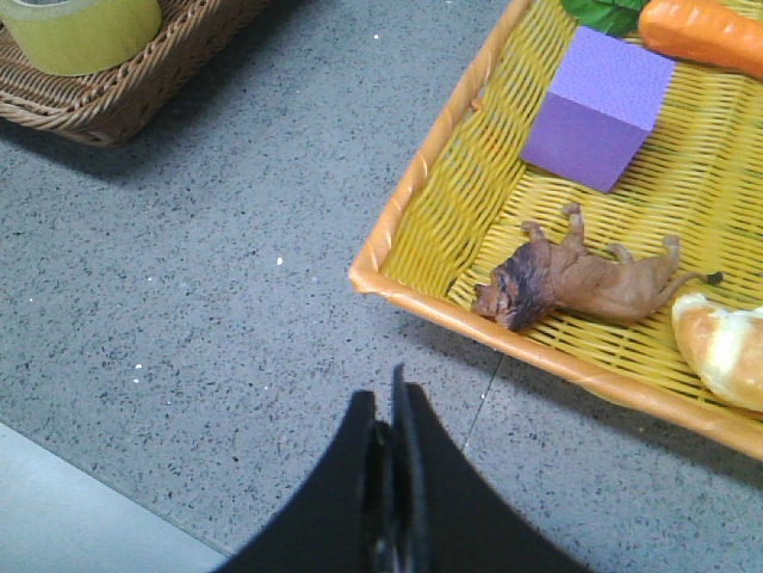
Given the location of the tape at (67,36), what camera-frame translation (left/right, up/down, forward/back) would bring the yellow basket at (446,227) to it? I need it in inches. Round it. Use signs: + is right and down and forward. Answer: [-10, -6, 4]
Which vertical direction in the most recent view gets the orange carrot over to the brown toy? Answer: down
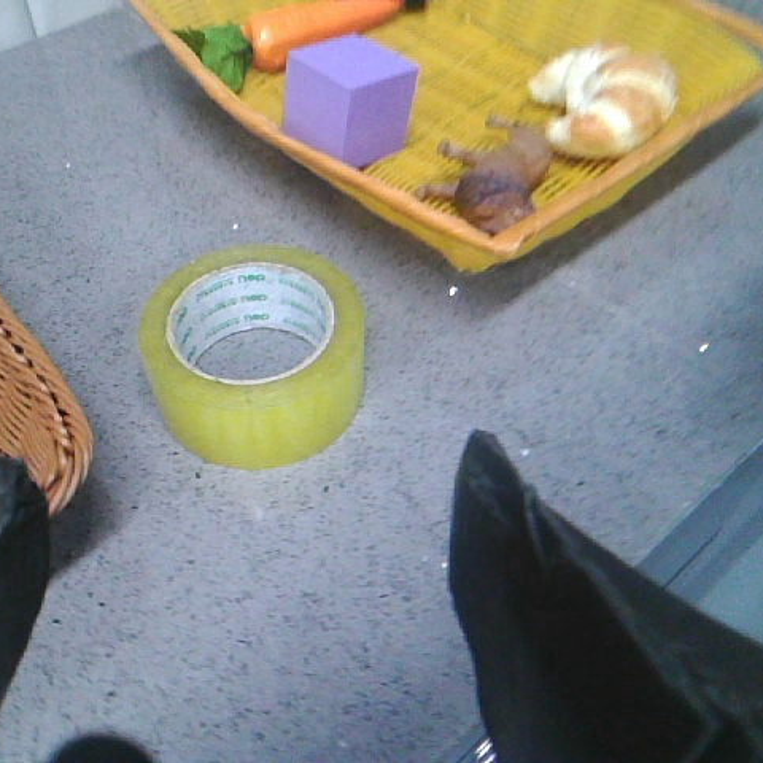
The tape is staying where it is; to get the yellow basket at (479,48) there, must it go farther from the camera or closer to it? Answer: closer
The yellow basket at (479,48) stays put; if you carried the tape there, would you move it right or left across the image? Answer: right
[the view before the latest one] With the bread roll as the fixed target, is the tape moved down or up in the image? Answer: down
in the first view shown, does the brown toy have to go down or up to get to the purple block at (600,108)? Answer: up
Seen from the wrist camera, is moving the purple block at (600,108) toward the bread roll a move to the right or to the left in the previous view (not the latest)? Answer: right
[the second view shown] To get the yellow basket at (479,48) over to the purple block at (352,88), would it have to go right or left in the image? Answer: left
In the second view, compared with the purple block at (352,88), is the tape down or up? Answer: down
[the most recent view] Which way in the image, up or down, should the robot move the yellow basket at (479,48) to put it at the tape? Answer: down
